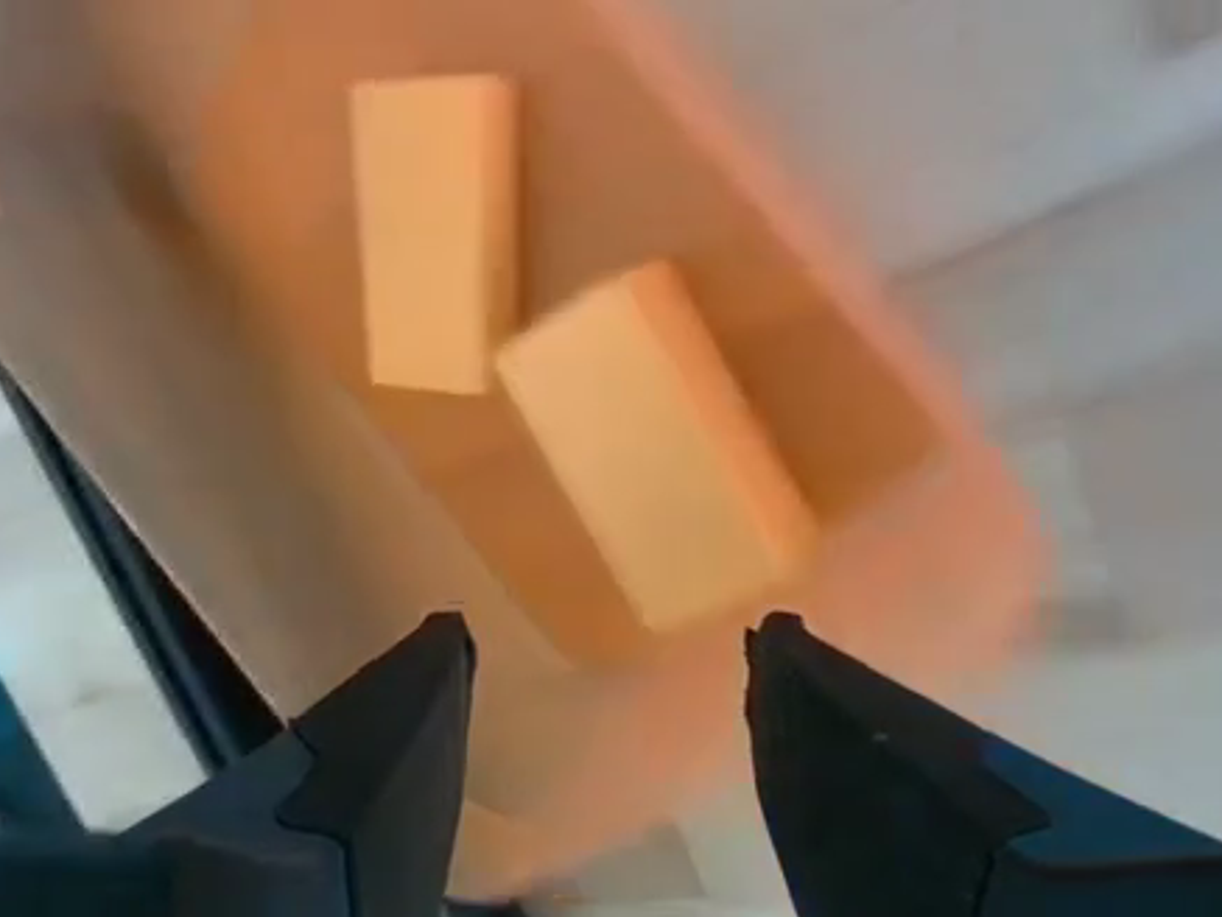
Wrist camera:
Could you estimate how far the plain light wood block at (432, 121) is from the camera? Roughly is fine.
170 millimetres

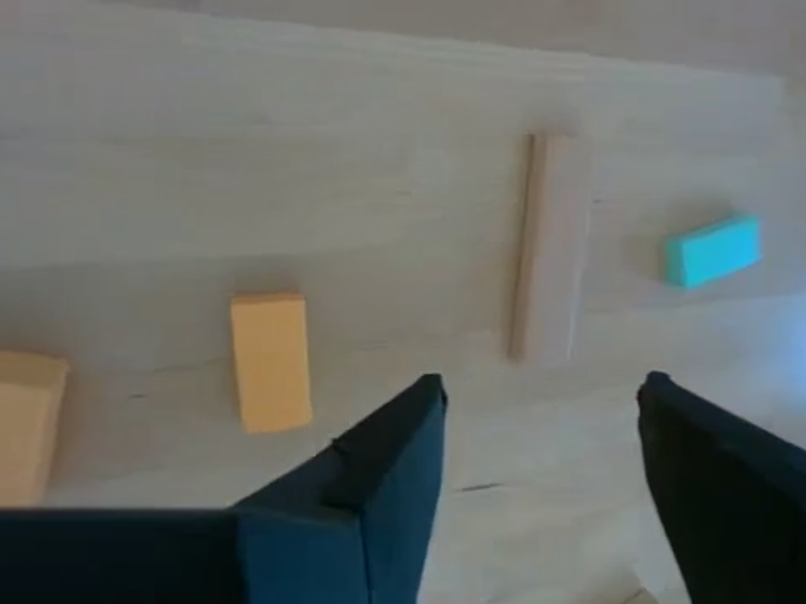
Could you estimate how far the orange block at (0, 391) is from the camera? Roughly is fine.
195 millimetres

